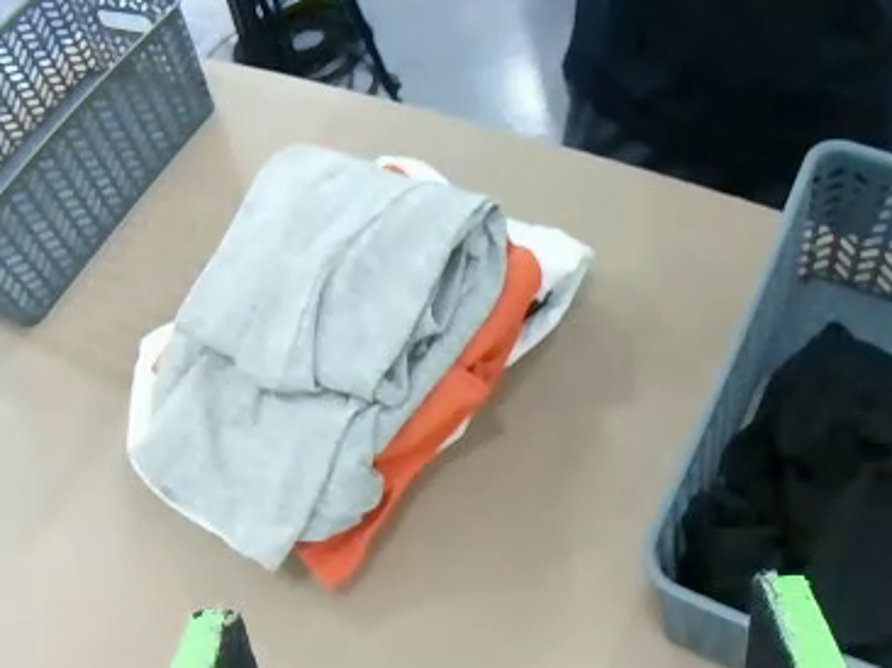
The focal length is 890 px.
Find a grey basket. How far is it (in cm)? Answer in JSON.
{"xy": [13, 208], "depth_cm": 59.1}
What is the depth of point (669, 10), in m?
0.703
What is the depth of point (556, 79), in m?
2.016
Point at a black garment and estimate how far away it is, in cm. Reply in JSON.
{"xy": [878, 481], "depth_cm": 46.3}
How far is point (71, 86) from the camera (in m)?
0.815
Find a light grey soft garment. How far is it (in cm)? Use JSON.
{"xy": [349, 286], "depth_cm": 49.1}
